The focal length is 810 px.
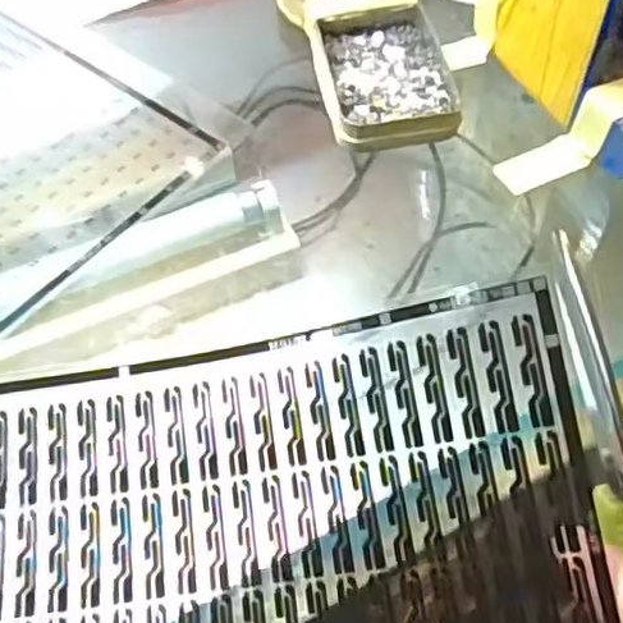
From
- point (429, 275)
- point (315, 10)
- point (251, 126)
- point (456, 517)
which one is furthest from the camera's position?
point (251, 126)

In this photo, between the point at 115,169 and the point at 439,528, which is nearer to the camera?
the point at 439,528

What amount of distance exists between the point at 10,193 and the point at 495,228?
1.087 feet

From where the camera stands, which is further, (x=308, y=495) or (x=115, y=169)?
(x=115, y=169)

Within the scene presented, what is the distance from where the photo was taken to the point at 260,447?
338 millimetres

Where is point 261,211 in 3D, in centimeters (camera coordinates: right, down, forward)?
(-3.1, -6.3, 51.2)

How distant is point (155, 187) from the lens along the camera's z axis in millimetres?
376

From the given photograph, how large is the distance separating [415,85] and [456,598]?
0.796ft

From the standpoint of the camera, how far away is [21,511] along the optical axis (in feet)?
1.123

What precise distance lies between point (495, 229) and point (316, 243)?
0.127 meters

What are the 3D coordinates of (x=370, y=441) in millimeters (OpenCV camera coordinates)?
(23, 51, 317)

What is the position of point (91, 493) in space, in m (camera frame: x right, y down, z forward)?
(-0.092, 0.076, 0.343)

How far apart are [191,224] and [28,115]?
123 millimetres

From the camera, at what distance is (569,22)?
13.95 inches

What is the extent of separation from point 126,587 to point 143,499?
3.5 cm

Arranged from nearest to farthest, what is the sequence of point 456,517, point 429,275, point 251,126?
point 456,517, point 429,275, point 251,126

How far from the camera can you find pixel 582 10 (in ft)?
1.127

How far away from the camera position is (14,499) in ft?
1.136

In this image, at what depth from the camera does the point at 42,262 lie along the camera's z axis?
353 mm

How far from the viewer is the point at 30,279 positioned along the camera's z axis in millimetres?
349

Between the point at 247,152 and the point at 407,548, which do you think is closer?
the point at 407,548

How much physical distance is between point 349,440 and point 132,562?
0.102m

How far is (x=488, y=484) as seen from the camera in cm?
29.4
